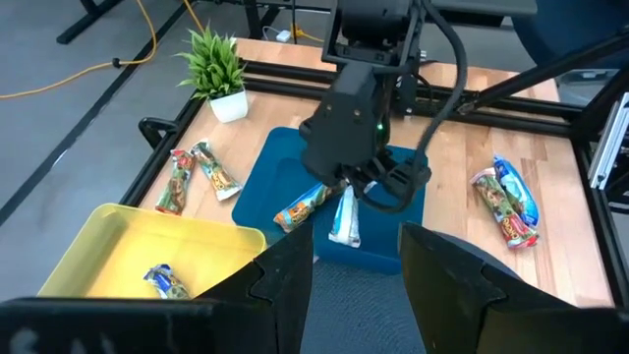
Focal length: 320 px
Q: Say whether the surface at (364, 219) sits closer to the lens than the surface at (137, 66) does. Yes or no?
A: yes
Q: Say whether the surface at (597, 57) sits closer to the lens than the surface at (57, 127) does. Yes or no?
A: yes
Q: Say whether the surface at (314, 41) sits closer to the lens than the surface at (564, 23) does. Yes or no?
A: no
